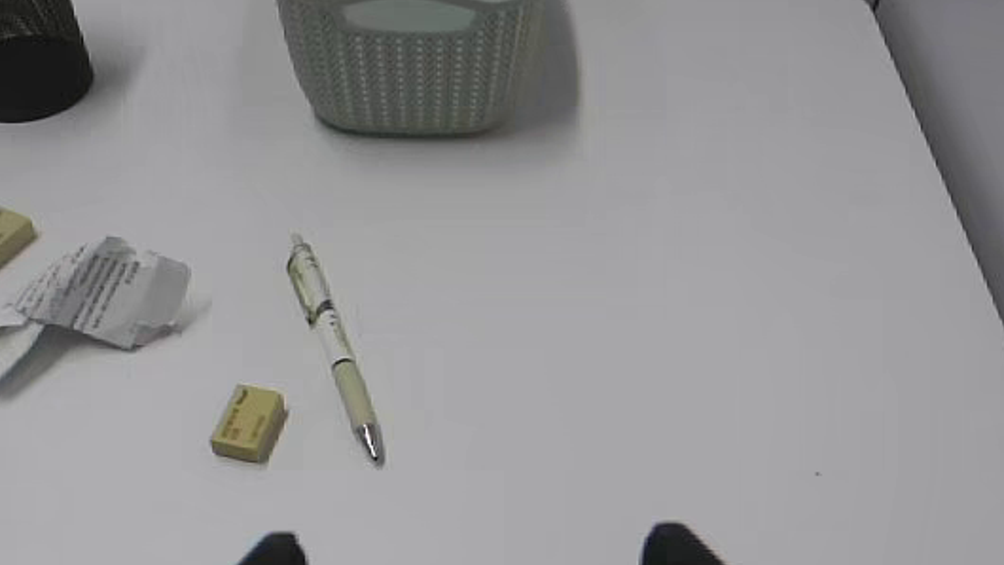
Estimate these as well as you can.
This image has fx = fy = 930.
(1) Could you tell me whether the eraser at (247, 435) would fit into a gap 1.8 inches wide?
A. Yes B. No
Solution: A
(2) So how far away from us is the pen at (305, 273) in this picture?
A. 7 inches B. 18 inches C. 5 inches D. 11 inches
Solution: B
(3) Estimate the camera's range to the eraser at (247, 435).
A. 8 inches B. 5 inches C. 16 inches D. 11 inches
Solution: C
